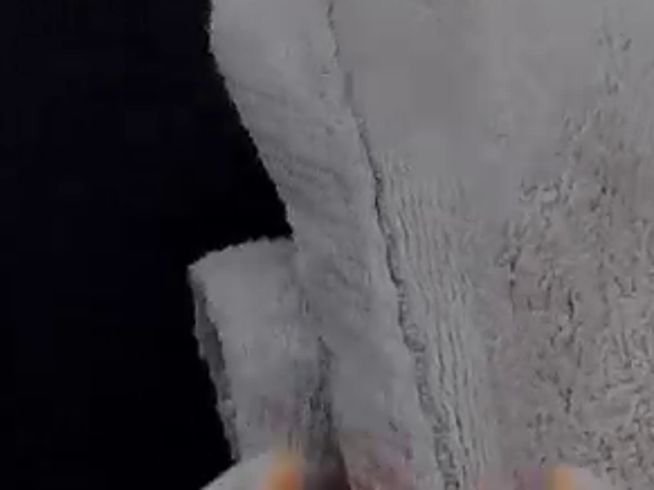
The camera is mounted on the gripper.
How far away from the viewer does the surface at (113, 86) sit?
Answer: Approximately 7.0 in.
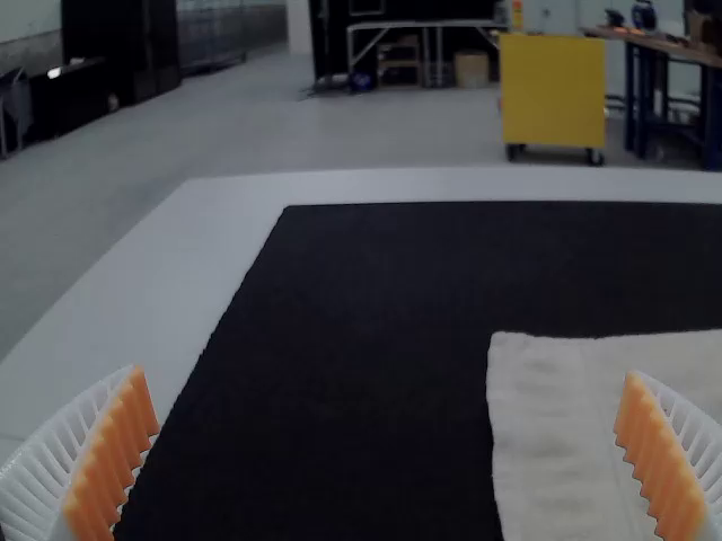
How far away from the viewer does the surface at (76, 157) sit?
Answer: Approximately 209.0 in.
